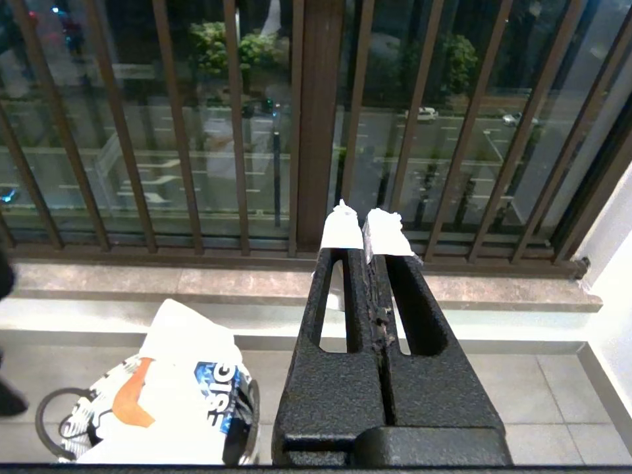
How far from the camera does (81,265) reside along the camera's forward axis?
45.50 inches

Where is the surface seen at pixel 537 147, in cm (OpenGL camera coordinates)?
(51.5, 20.7, -97.4)

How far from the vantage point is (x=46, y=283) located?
1.12 m

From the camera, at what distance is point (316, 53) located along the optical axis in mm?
813

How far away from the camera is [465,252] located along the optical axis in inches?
45.47

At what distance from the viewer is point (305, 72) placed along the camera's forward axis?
33.05 inches

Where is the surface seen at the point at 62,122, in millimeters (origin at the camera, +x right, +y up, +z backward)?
(-537, 243, -915)

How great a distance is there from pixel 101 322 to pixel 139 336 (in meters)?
0.11

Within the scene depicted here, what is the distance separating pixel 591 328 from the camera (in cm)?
120.3

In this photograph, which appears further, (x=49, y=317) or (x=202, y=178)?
(x=49, y=317)

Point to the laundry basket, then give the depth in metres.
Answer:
(66, 421), 0.817 metres

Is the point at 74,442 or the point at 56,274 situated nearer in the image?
the point at 74,442

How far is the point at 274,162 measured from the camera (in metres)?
1.00

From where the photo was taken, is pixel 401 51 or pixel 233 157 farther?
pixel 233 157

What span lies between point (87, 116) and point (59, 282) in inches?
18.18

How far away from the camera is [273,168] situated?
1.01 meters

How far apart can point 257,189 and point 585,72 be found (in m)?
0.76

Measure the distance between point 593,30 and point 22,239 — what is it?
141.4 cm
